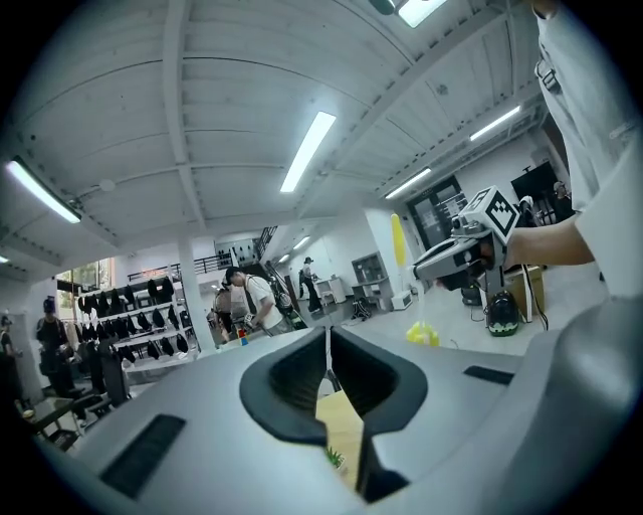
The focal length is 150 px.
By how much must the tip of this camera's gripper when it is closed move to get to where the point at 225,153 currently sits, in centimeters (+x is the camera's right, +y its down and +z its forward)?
(-114.8, -126.4, 131.0)

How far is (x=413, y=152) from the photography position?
2.366 meters

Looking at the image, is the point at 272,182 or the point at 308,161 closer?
the point at 308,161

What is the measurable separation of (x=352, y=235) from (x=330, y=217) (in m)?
0.774

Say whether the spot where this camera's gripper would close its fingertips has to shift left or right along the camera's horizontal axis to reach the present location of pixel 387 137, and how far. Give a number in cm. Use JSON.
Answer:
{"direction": "right", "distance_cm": 100.9}

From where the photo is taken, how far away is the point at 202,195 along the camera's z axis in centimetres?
189.8

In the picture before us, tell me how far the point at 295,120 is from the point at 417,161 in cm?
272.9

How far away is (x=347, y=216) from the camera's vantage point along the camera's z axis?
3.884 metres

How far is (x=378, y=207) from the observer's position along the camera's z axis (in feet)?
12.494

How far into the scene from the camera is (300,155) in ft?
4.789

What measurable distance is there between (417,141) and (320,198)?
2.275 meters

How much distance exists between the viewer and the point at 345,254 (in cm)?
418.8

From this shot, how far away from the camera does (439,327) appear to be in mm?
1645

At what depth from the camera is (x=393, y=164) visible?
268.7 centimetres

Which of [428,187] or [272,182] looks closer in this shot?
[272,182]

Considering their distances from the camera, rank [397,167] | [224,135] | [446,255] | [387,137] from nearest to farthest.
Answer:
[446,255] → [224,135] → [387,137] → [397,167]

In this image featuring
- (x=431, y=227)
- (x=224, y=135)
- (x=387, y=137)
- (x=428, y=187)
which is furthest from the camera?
(x=431, y=227)

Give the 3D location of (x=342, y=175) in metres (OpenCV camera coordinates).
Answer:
(0.387, -1.532, 2.695)

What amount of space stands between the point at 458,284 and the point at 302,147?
169.7cm

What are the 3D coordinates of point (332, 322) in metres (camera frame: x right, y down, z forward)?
(0.234, 1.538, 3.314)

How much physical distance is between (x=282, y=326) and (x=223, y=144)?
2.202 m

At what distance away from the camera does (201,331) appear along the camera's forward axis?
2.057m

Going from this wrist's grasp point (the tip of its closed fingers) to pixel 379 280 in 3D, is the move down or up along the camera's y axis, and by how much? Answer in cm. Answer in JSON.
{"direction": "down", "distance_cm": 47.4}

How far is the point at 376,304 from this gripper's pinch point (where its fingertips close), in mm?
3684

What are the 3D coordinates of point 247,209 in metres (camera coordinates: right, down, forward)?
(-1.475, -0.913, 2.781)

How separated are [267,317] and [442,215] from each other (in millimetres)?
5360

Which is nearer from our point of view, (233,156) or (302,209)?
(233,156)
